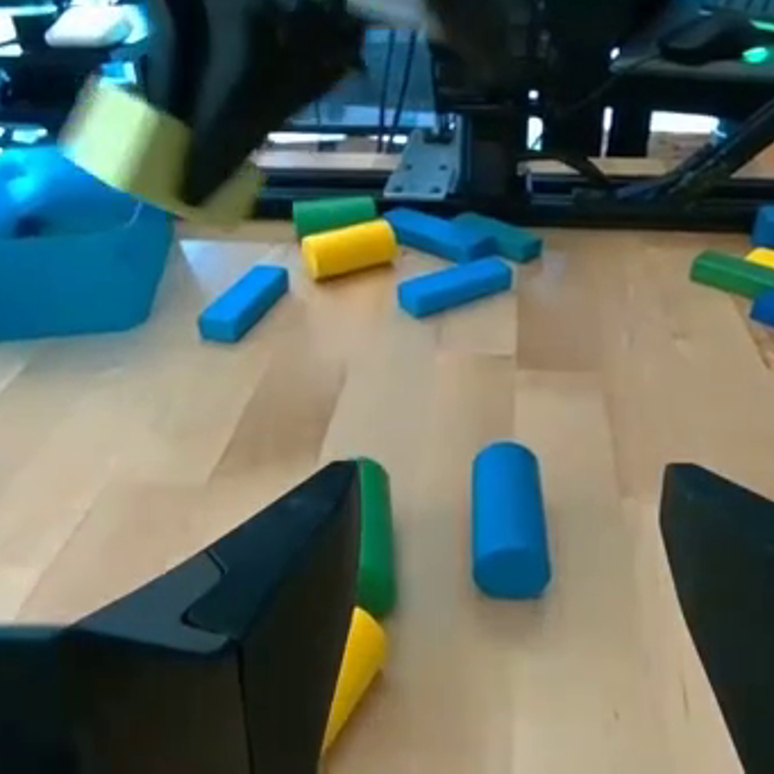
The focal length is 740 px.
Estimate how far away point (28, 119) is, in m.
2.553
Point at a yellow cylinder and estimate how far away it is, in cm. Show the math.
Location: (357, 248)
Edges: (306, 259), (394, 239)
Apparent size = sqrt((394 - 306)^2 + (259 - 239)^2) = 90 px
True size: about 6.4 cm
Distance from the camera = focal length * true size / apparent size = 740 * 6.4 / 90 = 52.6 cm
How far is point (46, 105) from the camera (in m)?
2.537
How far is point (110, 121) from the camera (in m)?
0.230
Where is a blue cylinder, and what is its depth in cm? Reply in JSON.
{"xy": [507, 550], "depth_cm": 26.7}
